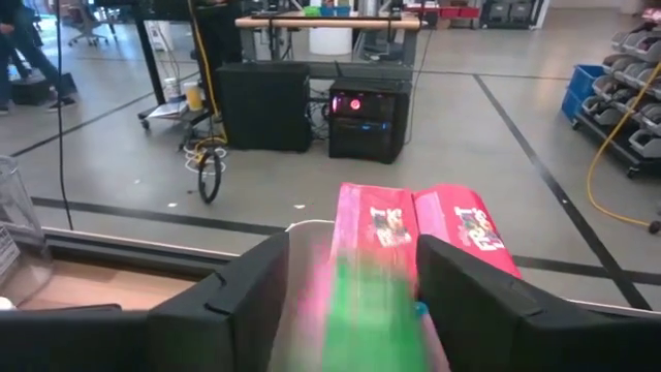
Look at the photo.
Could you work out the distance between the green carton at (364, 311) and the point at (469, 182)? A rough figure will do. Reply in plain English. The distance from the green carton at (364, 311) to the point at (469, 182) is 213 cm.
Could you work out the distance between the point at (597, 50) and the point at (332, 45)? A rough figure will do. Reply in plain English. The distance from the point at (597, 50) to the point at (332, 45) is 409 cm.
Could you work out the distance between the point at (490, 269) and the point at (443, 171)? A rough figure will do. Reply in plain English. The distance from the point at (490, 269) to the point at (443, 171) is 223 cm.
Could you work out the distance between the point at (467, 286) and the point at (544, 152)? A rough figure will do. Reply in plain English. The distance from the point at (467, 286) to the point at (544, 152) is 281 cm.
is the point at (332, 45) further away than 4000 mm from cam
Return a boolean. False
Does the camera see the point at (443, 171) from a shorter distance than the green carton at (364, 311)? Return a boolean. False
